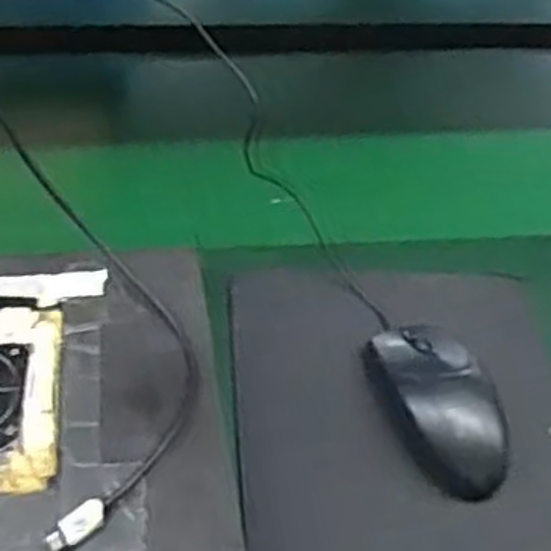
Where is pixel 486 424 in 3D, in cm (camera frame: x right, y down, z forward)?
(12.1, 8.3, 54.7)

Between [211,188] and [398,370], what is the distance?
0.222 meters

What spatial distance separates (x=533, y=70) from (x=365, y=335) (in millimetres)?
480

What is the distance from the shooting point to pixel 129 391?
1.695 ft

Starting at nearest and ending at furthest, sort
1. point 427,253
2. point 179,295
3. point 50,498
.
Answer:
1. point 50,498
2. point 179,295
3. point 427,253

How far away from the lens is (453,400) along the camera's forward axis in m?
0.547

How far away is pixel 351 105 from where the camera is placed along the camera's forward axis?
0.934 meters

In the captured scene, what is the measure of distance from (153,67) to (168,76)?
1.7cm

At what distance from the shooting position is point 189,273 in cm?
59.2

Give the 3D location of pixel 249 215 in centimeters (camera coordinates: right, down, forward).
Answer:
(-2.0, -4.7, 69.1)

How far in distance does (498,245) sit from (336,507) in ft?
0.785

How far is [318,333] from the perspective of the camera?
58.7cm

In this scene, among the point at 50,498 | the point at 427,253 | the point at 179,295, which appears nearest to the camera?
the point at 50,498

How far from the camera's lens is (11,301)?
21.41 inches

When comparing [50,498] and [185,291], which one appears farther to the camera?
[185,291]

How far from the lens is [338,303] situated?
60.3 centimetres

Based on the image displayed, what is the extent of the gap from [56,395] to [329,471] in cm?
15.8

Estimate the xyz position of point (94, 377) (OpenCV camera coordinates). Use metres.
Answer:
(-0.102, 0.056, 0.519)

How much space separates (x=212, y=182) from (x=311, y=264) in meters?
0.118

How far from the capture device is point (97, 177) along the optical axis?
0.685 m

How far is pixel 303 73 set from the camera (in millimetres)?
901

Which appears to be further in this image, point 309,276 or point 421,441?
point 309,276

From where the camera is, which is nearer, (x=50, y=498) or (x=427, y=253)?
(x=50, y=498)
